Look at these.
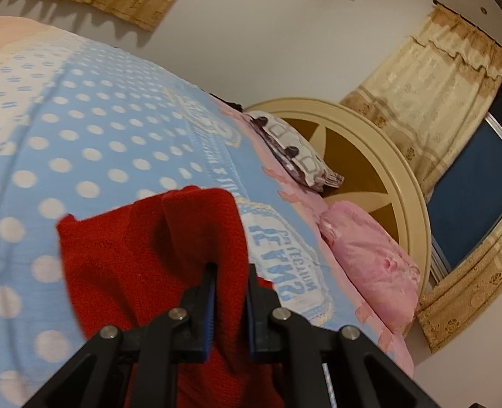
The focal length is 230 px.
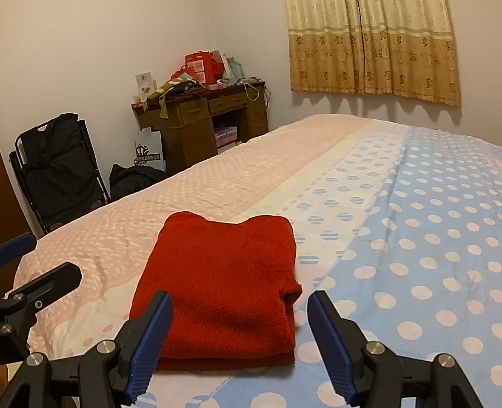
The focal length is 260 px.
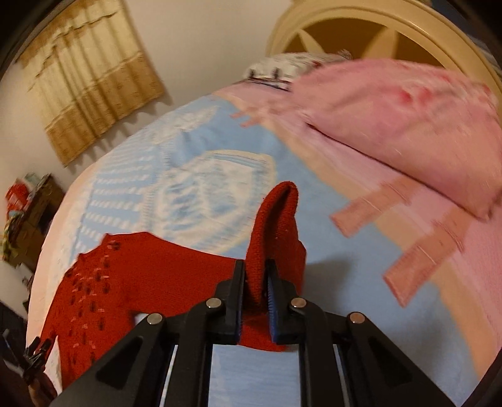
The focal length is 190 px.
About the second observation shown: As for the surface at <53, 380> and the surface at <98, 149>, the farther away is the surface at <98, 149>.
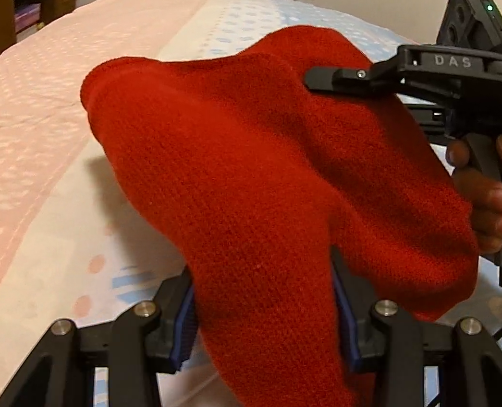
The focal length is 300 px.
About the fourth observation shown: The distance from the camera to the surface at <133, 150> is 0.108 metres.
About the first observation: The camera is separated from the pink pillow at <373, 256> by 0.646 metres.
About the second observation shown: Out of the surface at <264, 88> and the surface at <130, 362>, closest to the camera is the surface at <130, 362>.
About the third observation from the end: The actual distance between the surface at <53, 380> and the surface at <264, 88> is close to 2.639 metres.
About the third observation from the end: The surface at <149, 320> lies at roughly 0.089 metres from the camera.
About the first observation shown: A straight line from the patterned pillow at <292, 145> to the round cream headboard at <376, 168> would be 0.476 metres long.
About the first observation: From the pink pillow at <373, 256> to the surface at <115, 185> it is 0.724 metres.
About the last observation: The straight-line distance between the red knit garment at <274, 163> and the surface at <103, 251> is 0.123 metres.
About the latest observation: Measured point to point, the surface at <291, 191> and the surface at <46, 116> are 0.268 metres apart.
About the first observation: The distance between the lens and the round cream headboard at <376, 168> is 1.053 metres.
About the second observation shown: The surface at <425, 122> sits 1.688 metres from the camera.
